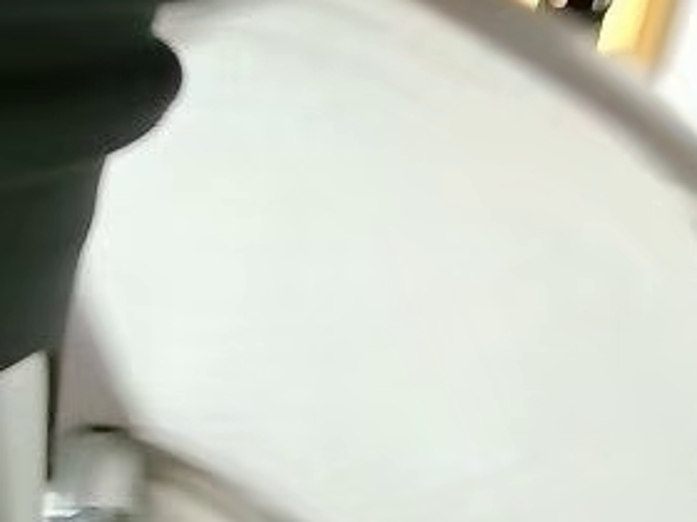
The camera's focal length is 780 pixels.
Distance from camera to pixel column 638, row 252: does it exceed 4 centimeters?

Yes.

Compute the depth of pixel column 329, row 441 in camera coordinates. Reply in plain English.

It's roughly 13.6 centimeters from the lens.

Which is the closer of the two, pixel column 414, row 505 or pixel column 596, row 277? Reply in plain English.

The nearer one is pixel column 596, row 277.

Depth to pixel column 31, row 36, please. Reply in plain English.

I'd say 5.3 centimeters.

